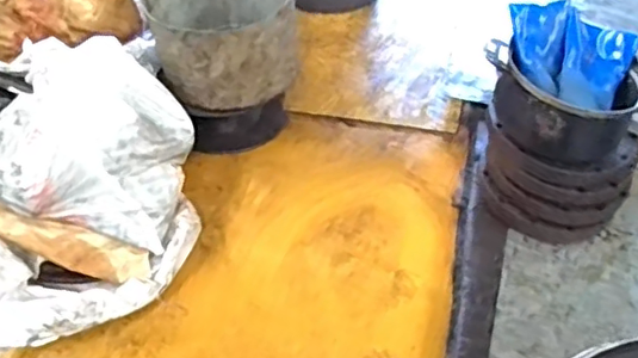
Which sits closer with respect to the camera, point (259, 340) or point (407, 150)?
point (259, 340)

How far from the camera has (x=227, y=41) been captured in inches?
48.94

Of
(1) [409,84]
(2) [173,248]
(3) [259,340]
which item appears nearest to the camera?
(3) [259,340]

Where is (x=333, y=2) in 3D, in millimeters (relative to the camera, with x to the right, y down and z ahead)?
(38, -439, 1753)

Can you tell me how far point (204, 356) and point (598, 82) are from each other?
0.776m

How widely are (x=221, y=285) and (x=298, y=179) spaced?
0.289 m

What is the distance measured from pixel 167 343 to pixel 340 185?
1.485 ft

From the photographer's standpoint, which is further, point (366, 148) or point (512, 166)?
point (366, 148)

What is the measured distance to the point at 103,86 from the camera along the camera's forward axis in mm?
1230

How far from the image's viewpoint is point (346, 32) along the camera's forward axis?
1.739 meters

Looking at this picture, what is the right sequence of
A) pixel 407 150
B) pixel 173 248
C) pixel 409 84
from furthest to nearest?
pixel 409 84
pixel 407 150
pixel 173 248

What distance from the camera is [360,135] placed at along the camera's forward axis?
146.7cm

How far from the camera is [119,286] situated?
1.158m

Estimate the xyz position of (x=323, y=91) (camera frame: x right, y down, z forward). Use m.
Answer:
(0.012, -0.195, 1.559)

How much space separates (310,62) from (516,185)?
67.0 centimetres

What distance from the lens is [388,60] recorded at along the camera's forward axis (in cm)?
164.9

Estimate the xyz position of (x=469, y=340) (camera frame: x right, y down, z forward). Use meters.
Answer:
(0.230, 0.247, 1.047)

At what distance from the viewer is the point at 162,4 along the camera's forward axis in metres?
1.422

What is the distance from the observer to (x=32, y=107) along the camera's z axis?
45.78 inches

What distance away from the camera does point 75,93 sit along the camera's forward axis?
118.6 centimetres

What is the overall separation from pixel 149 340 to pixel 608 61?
2.876 feet

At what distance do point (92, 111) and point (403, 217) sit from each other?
1.891ft
